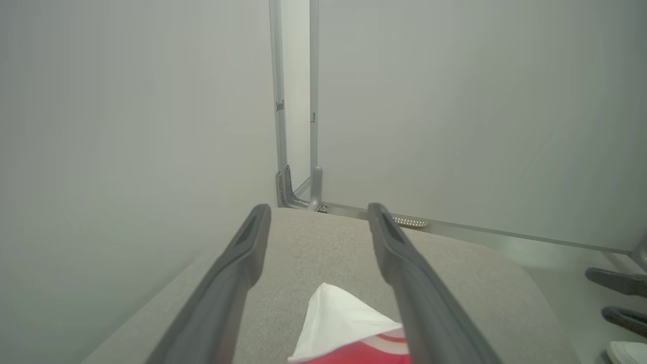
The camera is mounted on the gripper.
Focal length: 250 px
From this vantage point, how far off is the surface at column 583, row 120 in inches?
26.2

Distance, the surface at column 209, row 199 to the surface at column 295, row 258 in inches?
17.2

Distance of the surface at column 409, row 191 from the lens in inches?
36.9

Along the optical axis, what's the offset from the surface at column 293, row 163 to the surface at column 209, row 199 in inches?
-15.6

